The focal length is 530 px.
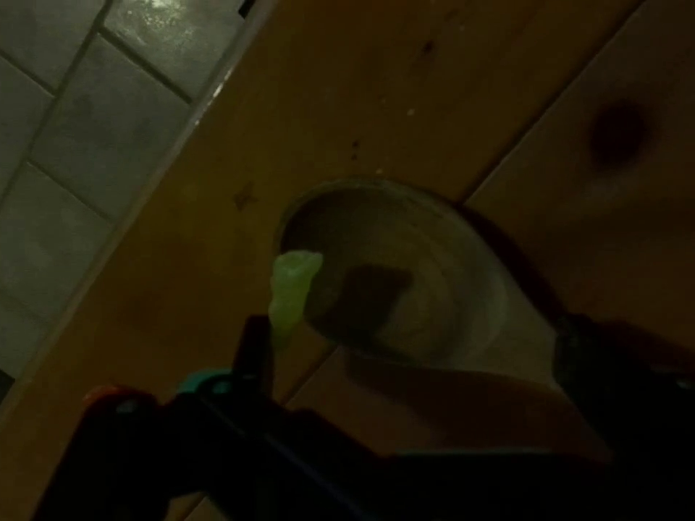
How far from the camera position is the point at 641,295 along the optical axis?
0.170 meters

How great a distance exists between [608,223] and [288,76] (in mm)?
106

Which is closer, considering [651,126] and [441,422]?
[651,126]

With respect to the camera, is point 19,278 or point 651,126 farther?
point 19,278

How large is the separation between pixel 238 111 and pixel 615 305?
13.2 centimetres

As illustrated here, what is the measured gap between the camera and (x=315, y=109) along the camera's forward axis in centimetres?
16.1

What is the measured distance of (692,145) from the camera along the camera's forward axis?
0.511 feet

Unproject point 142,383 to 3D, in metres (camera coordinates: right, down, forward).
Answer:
(-0.077, 0.046, 0.195)

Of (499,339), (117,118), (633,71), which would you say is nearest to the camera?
(633,71)

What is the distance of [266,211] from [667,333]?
0.132 metres

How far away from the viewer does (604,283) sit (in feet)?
0.557

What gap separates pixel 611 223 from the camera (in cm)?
16.4

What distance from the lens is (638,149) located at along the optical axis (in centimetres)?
15.7

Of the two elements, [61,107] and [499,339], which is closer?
[499,339]

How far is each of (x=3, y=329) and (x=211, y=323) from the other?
128.7 cm

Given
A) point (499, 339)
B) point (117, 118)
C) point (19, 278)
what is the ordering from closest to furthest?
1. point (499, 339)
2. point (117, 118)
3. point (19, 278)

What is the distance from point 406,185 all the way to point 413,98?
0.026 metres

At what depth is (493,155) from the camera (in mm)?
161

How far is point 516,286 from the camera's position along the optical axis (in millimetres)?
169

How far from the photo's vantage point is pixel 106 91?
102.9cm

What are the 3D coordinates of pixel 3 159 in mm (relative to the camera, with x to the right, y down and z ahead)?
(-728, -214, 1089)

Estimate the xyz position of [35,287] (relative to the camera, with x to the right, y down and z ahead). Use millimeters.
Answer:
(-712, 62, 1172)
